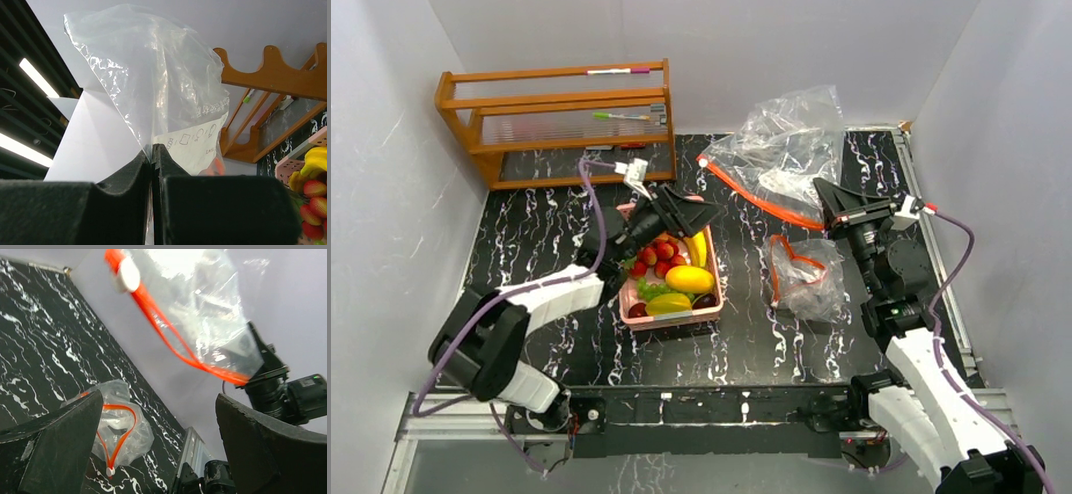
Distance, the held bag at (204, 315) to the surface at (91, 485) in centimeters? 33 centimetres
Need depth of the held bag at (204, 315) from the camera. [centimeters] 22 centimetres
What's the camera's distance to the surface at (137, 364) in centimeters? 73 centimetres
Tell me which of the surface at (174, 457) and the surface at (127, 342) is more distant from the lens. The surface at (127, 342)
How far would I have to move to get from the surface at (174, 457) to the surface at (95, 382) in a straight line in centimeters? 32 centimetres
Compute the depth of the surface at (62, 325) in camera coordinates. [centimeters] 52 centimetres
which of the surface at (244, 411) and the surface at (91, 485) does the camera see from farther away The surface at (91, 485)
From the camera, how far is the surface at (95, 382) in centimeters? 50 centimetres
